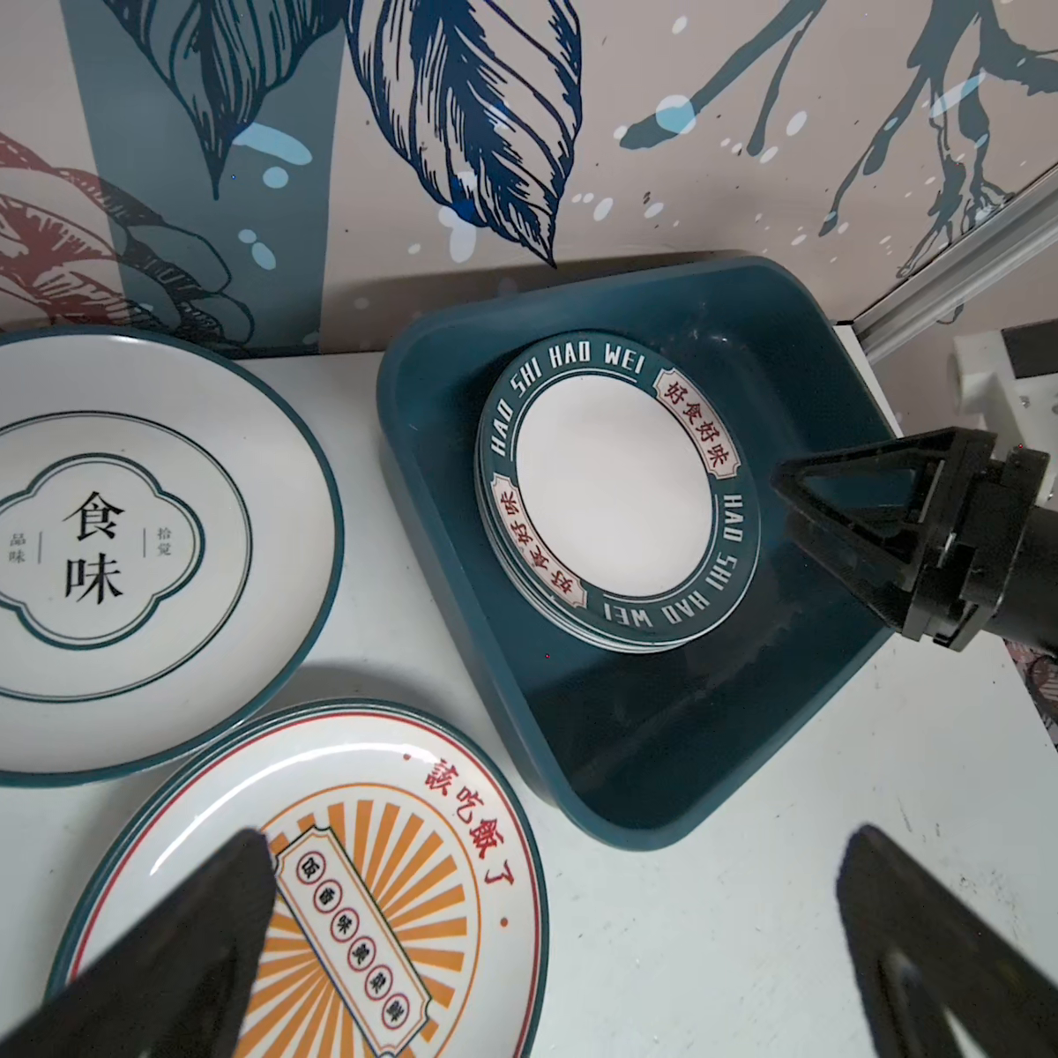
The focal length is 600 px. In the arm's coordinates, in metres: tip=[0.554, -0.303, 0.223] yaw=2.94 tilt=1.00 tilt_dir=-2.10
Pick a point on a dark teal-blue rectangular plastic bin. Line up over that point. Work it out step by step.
Dark teal-blue rectangular plastic bin: at (637, 736)
Going straight down, the gripper lands at: (337, 842)
Gap right in the picture ≈ 0.151 m
Gap up in the picture ≈ 0.046 m
Picture right, in the arm's axes = (cos(yaw), sin(yaw)) = (cos(2.94), sin(2.94)) = (-0.980, 0.200)
Picture up, in the arm's axes = (-sin(yaw), cos(yaw)) = (-0.200, -0.980)
Move = gap right × picture right + gap up × picture up = 0.151 × (-0.980, 0.200) + 0.046 × (-0.200, -0.980) = (-0.157, -0.015) m
Target = tip + move = (0.554, -0.303) + (-0.157, -0.015) = (0.397, -0.318) m
Length of the move = √((-0.157)² + (-0.015)²) = 0.158 m
Lined up before the move (within 0.02 m)? 0.158 ≥ 0.02, so no
